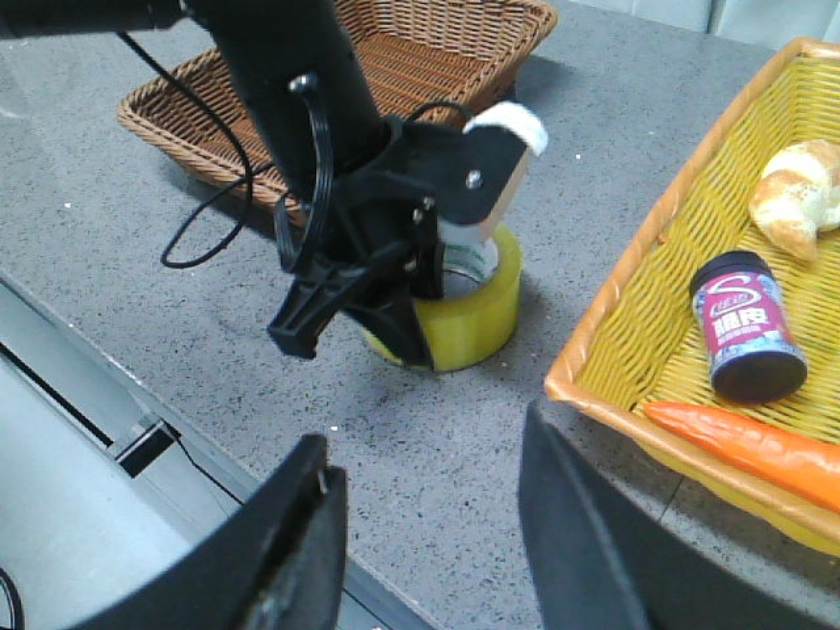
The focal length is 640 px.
To place the carrot at the yellow basket at <634, 351>, the robot would have to move it horizontally to the left in the image.
In this photo, the way the yellow basket at <634, 351> must go, left or right, to reach the croissant is right.
Relative to the carrot at <797, 462>, the pink label at <739, 305> is, in the camera's directions, 0.3 centimetres to the left, 7.5 centimetres up and 4.9 centimetres forward.
Vertical direction in the photo, the dark jar to the croissant: up.
